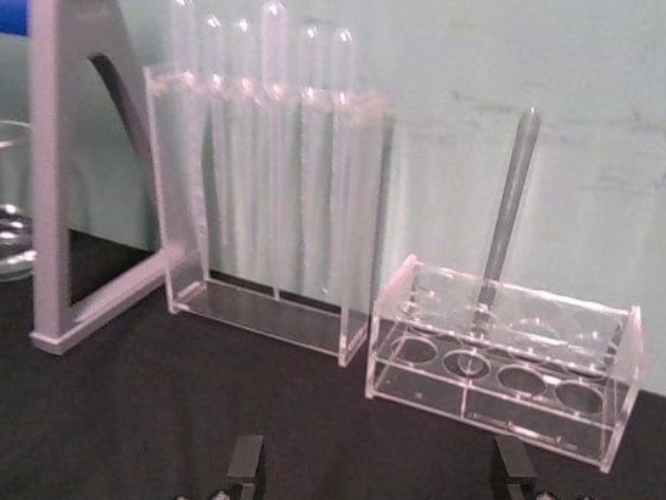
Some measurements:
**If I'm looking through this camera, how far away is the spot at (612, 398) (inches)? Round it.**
14in

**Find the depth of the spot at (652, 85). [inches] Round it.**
13in

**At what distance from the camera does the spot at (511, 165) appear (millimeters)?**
371mm

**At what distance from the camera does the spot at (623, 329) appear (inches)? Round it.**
14in

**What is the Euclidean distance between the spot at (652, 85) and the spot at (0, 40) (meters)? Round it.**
0.55m

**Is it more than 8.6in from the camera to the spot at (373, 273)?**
yep

